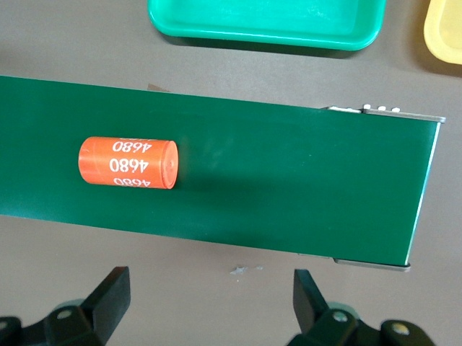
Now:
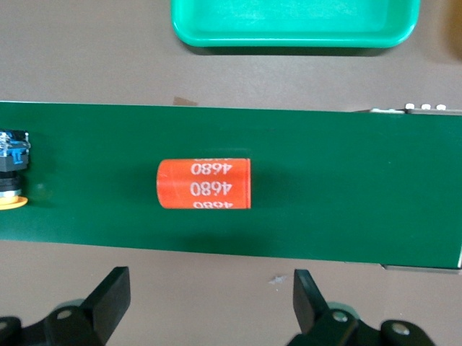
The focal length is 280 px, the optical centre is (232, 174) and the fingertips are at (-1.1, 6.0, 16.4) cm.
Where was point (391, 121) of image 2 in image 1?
[345, 119]
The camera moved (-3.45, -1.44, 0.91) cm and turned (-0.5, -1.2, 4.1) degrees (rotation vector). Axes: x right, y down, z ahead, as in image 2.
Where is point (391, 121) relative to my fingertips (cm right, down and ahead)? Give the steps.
Same point in image 1: (345, 119)
Lens distortion: small
Without the rotation = (345, 119) rotated by (0.5, 1.2, -4.1) degrees = (348, 108)
Shift in x = 348 - 391 = -43 px
Pixels from centre = 348 - 232 = 116 px
Depth = (focal length · move right - pixels from centre · move ahead) / shift = (280 · (-3.45) - 116 · 0.91) / (-43) = (-966 - 105.56) / (-43) = -1071.56 / (-43) = 24.9 cm
Right of the camera ≈ 14.3 cm
Down from the camera ≈ -4.7 cm
Offset = (right, down, depth) - fingertips = (14.3, -4.7, 24.9) - (-1.1, 6.0, 16.4) = (15.4, -10.7, 8.5) cm
Would the fingertips close on that exact spot? no
